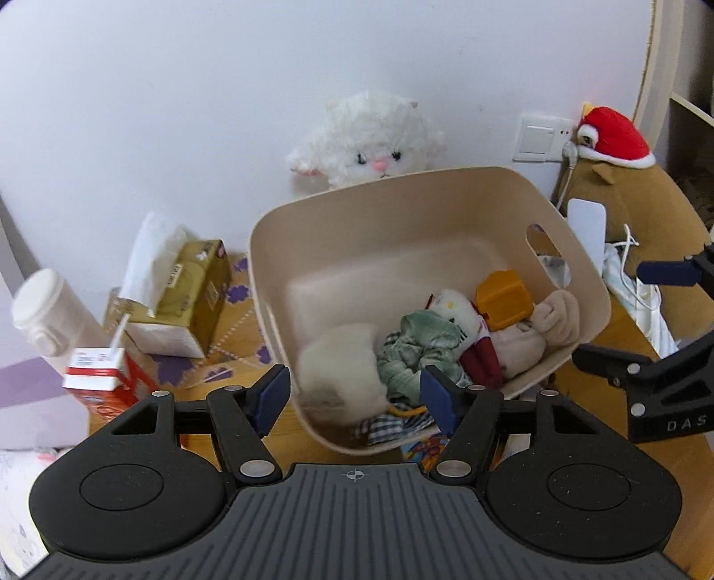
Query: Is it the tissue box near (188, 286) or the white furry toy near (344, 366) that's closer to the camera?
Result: the white furry toy
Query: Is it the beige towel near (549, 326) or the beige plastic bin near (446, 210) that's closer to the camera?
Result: the beige towel
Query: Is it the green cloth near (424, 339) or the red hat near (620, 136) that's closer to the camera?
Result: the green cloth
